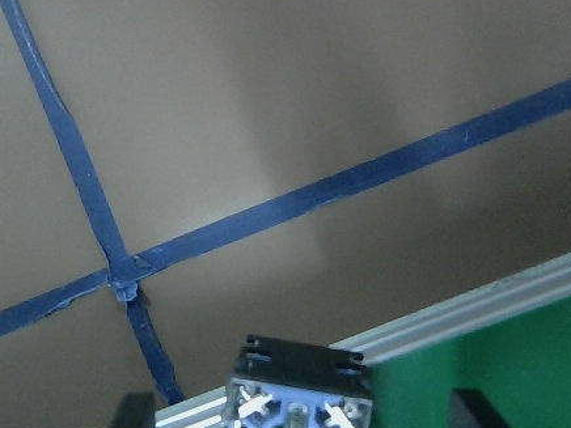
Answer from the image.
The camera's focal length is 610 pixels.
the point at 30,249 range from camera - 248mm
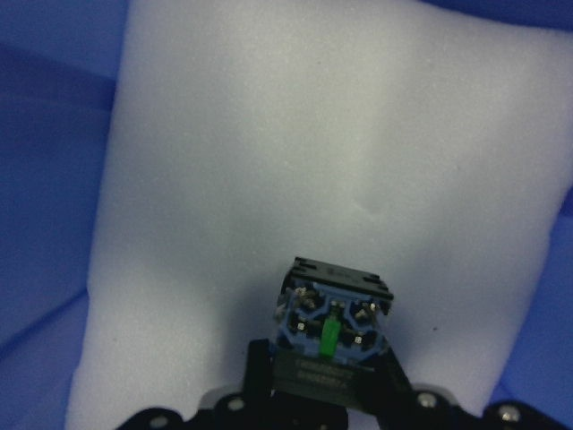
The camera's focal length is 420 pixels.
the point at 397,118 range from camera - 156mm
